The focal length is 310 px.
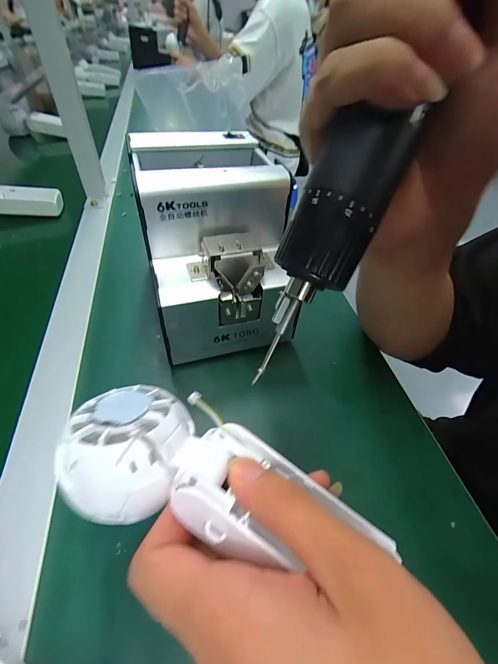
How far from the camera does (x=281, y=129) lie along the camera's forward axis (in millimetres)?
1155

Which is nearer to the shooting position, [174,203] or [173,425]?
[173,425]

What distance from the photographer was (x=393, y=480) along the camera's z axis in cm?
25.7

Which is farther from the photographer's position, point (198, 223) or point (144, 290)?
point (144, 290)

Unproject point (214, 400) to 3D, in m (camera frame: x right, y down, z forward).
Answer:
(-0.034, 0.067, 0.297)

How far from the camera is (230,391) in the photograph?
0.990 feet

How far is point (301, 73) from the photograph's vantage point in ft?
3.69

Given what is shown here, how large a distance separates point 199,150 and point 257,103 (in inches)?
41.32

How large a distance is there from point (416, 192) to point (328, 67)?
0.06 m

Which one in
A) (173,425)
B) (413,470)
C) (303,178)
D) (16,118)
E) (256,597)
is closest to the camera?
(256,597)

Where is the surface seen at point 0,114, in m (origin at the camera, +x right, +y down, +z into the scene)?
(-0.533, -0.466, 0.657)

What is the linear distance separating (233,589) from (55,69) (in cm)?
53.3

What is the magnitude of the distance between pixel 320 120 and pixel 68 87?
42.8cm

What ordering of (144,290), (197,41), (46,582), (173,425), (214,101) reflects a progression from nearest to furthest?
(173,425)
(46,582)
(144,290)
(214,101)
(197,41)

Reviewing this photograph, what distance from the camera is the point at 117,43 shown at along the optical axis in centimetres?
139.2

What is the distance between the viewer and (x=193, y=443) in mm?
148

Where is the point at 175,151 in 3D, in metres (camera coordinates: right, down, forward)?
(-0.067, -0.165, 0.280)

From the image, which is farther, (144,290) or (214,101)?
(214,101)

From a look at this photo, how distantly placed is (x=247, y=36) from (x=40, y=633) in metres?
1.21

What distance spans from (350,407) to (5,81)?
1.70m

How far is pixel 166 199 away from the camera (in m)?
0.23

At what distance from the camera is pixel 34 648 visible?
0.545ft

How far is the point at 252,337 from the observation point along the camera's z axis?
0.29 m
